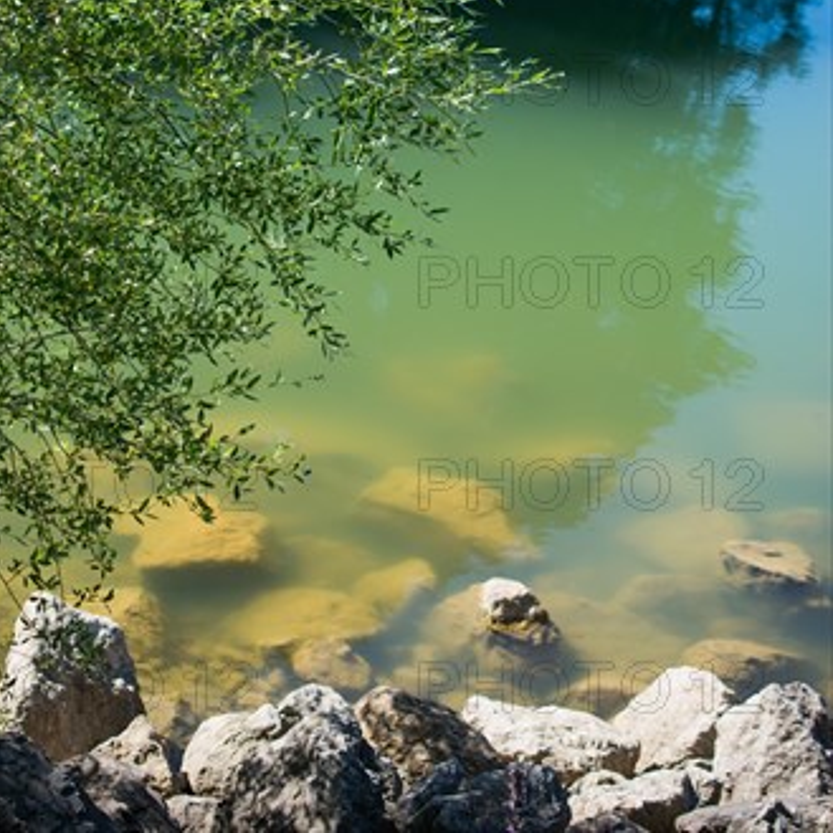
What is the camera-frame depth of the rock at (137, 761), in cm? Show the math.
Opposite edges: (116, 734), (175, 793)
Actual span across the line of sight: about 29.4 cm
Apparent span = sqrt((175 - 116)^2 + (793 - 734)^2) = 83 px
Focal length: about 2080 px
Depth = focal length * actual span / apparent span = 2080 * 29.4 / 83 = 736.8 cm
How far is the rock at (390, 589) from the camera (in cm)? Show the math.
Opposite edges: (356, 601), (434, 572)
Actual span across the line of sight: about 39.6 cm
Apparent span = sqrt((434 - 356)^2 + (601 - 572)^2) = 83 px
Depth = focal length * actual span / apparent span = 2080 * 39.6 / 83 = 992.4 cm
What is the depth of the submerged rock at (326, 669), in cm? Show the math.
Opposite edges: (292, 654), (372, 675)
Actual span across the line of sight: about 36.3 cm
Apparent span = sqrt((372 - 292)^2 + (675 - 654)^2) = 83 px
Depth = focal length * actual span / apparent span = 2080 * 36.3 / 83 = 909.7 cm
